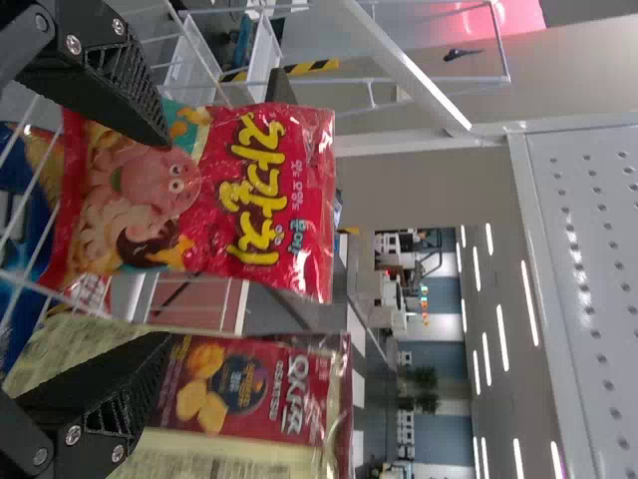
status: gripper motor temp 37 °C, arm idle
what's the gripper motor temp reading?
37 °C

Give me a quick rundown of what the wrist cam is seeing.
Two black gripper fingers come in from the left, next to a bright red snack bag with an octopus cartoon and a maroon-and-cream snack bag. White wire racks and a white perforated panel are around them. Behind is a large indoor space with strip lights, and the whole view is rotated sideways.

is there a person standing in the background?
No, I can't see anyone there.

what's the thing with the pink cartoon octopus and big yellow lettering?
a red snack bag

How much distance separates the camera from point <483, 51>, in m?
1.86 m

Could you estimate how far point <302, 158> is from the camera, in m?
0.34 m

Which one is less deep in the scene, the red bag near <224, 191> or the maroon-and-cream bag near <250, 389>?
the maroon-and-cream bag

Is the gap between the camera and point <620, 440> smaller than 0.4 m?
yes

